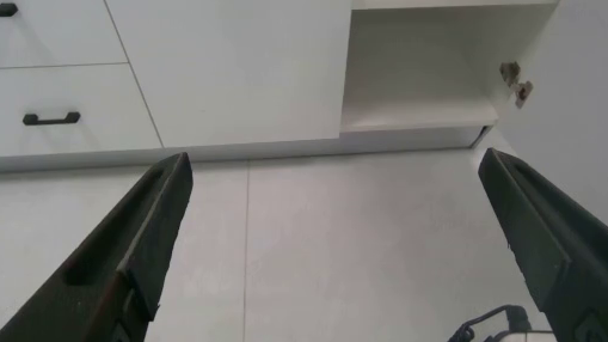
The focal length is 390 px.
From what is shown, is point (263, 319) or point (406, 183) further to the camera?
point (406, 183)

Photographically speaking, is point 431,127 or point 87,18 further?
point 431,127

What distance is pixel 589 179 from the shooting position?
65.4 cm

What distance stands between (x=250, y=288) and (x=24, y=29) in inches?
22.18

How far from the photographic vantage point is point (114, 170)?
0.92 m

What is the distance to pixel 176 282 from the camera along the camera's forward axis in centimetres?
73.9

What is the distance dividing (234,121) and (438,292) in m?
0.51

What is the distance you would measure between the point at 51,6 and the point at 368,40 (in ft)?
2.35

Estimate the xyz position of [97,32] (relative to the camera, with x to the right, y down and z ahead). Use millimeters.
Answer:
(-324, -217, 622)

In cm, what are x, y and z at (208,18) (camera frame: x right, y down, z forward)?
(-14.8, -23.6, 61.7)

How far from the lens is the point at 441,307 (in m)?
0.71

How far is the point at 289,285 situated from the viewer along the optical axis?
737 mm

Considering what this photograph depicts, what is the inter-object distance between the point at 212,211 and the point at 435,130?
0.55 meters

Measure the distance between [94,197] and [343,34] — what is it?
25.04 inches

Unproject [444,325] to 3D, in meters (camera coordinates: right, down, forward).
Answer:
(0.253, 0.278, 0.688)

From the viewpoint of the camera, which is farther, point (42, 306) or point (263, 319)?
point (263, 319)

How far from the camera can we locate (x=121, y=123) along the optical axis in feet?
2.51

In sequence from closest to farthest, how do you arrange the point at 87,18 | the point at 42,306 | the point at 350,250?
the point at 42,306 < the point at 87,18 < the point at 350,250

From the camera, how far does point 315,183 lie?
892 mm

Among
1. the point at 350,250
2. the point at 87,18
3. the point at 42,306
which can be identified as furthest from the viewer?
the point at 350,250

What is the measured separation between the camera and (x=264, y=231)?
2.665ft

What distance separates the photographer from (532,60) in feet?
2.44

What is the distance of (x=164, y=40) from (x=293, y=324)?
52.9 centimetres
